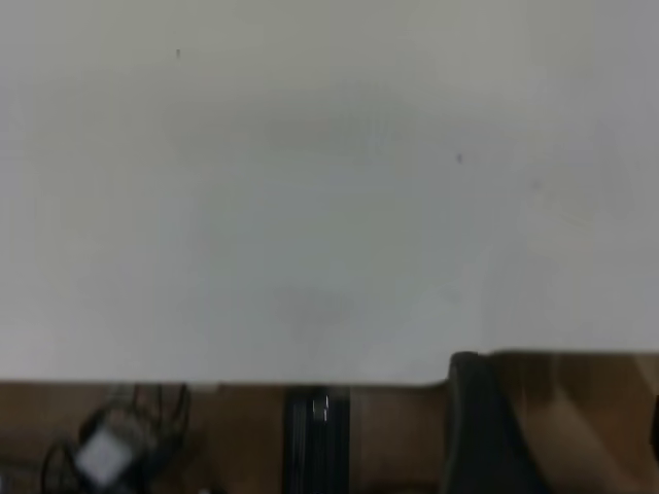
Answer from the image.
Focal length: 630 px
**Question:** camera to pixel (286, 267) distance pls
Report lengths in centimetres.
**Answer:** 42.5 cm

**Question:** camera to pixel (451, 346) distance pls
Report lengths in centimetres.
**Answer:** 42.4 cm

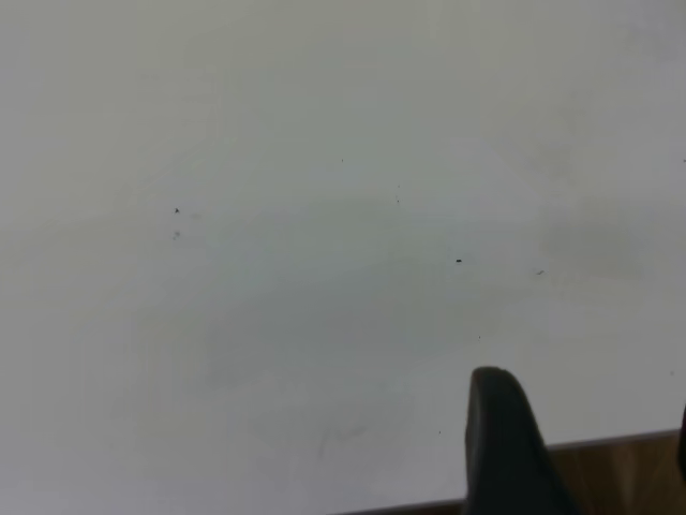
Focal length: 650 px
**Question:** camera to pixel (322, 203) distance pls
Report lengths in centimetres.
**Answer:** 48.4 cm

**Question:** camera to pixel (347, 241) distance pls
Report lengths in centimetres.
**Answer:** 46.9 cm

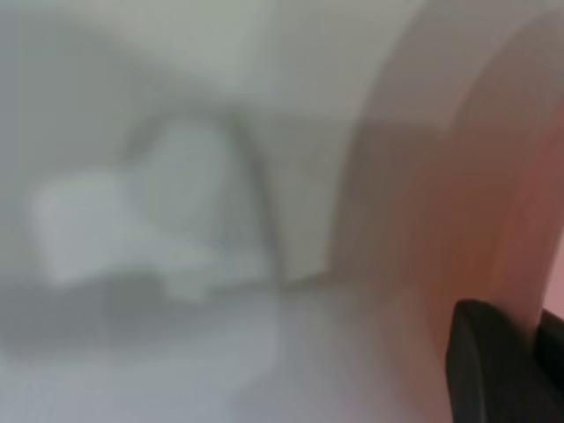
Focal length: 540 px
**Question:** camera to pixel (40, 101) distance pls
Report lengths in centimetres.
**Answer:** 10.1 cm

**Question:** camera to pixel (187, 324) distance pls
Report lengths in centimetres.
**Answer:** 12.2 cm

